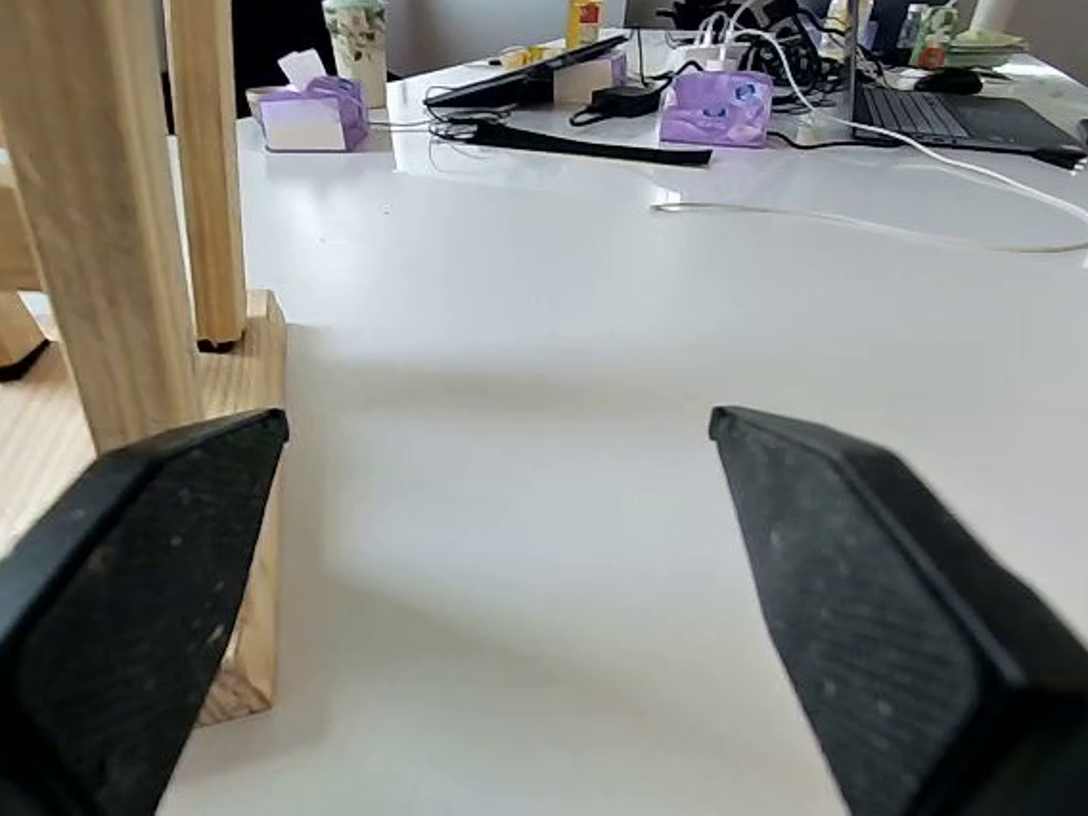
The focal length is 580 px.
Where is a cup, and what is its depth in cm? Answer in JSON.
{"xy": [353, 10], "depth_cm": 79.5}
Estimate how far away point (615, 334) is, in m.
0.333
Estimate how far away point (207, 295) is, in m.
0.268
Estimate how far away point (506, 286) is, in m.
0.382
